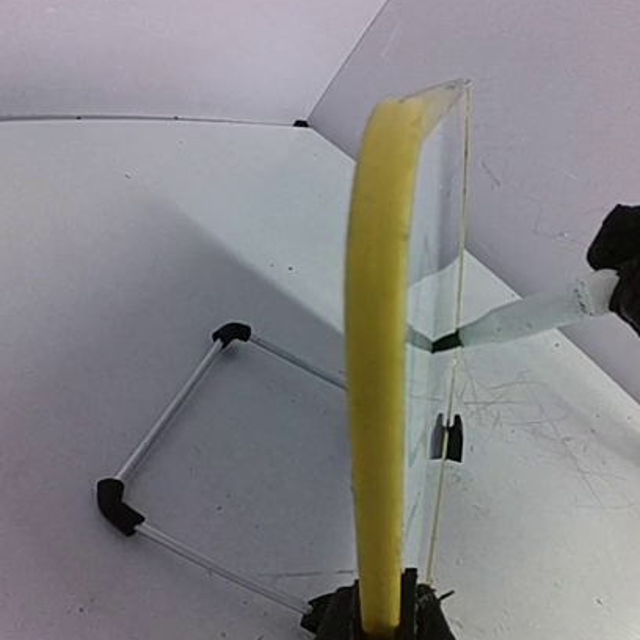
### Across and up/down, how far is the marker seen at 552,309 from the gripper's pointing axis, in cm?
right by 3.8 / up by 4.0

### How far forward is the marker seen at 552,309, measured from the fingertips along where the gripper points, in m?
0.048

